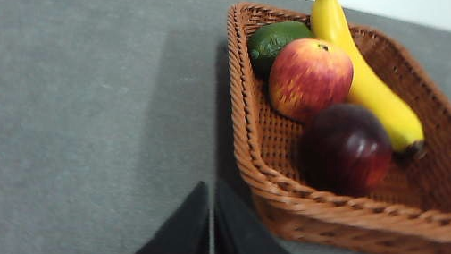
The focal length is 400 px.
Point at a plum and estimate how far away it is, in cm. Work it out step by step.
Location: (349, 148)
Opposite edges: (300, 136), (390, 161)
Size in pixels = √((390 - 300)² + (161 - 136)²) = 93 px
Actual size ≈ 6.4 cm
Depth = focal length × actual size / size in pixels = 400 × 6.4 / 93 = 27.5 cm
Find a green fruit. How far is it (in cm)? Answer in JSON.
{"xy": [272, 44], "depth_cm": 39.0}
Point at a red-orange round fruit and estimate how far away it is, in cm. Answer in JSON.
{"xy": [309, 76], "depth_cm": 33.0}
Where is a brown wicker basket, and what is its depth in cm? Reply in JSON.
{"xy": [277, 185], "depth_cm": 21.8}
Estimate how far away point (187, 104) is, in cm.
37.0
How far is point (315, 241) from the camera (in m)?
0.26
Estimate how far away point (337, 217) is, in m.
0.21
